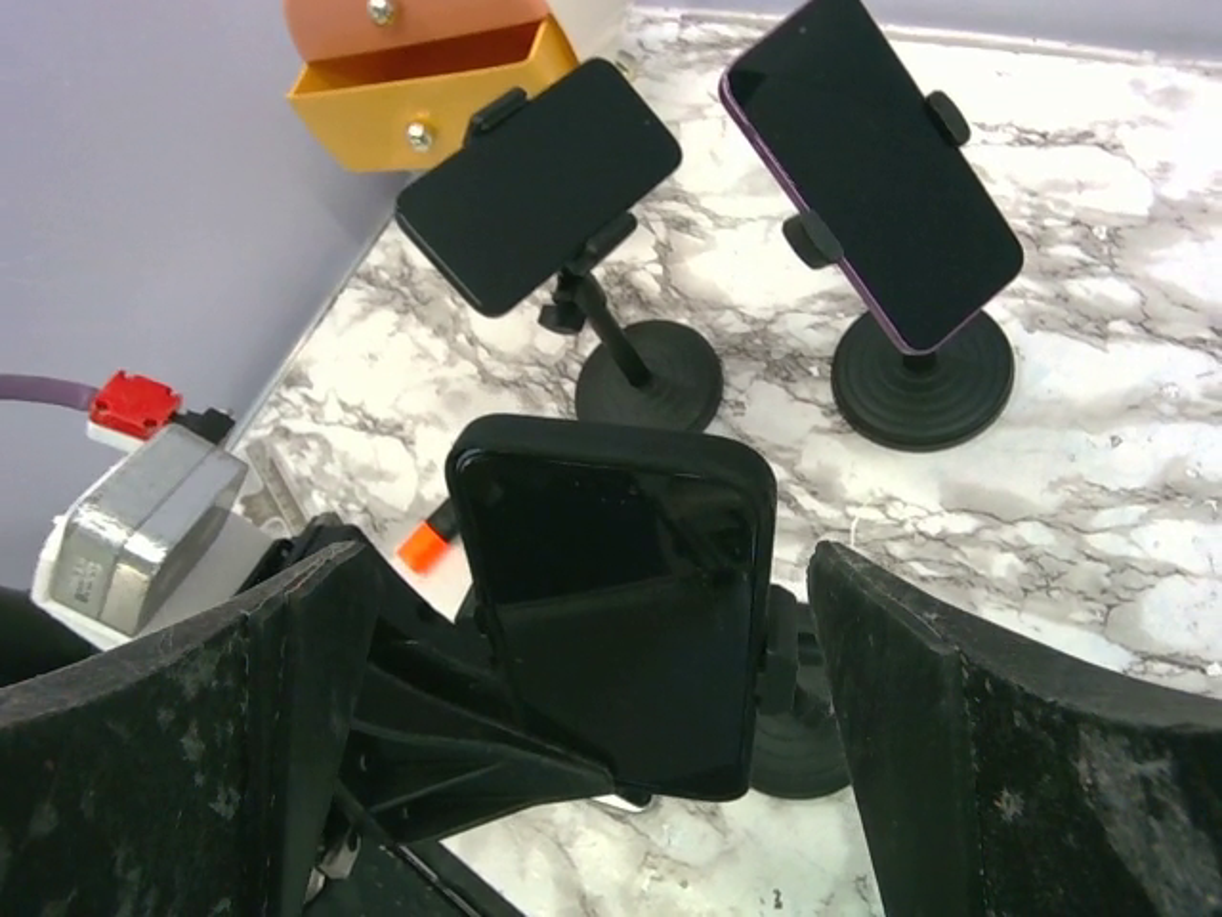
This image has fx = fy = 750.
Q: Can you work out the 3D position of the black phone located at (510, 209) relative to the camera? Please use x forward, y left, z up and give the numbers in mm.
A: (349, 50, 119)
